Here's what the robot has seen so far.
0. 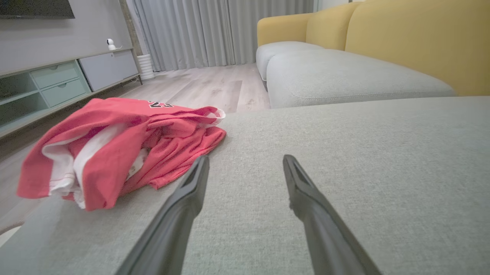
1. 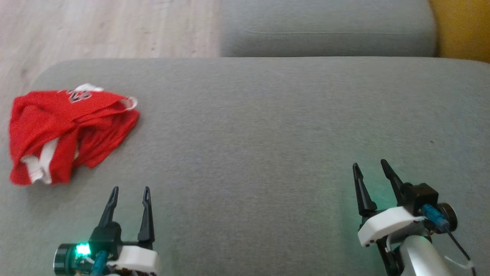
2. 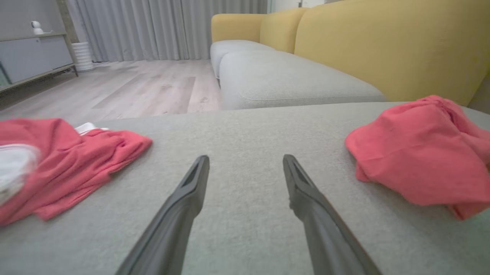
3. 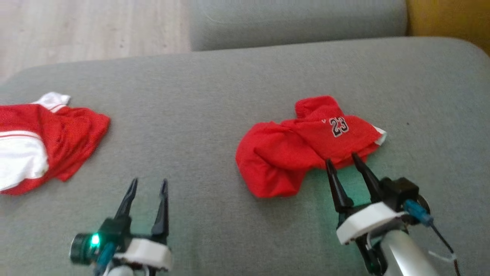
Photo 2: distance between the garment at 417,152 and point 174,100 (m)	1.58
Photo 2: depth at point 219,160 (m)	0.24
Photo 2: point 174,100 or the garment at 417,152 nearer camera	garment at 417,152
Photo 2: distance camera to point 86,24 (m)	2.77
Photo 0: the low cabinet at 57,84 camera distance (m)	1.47
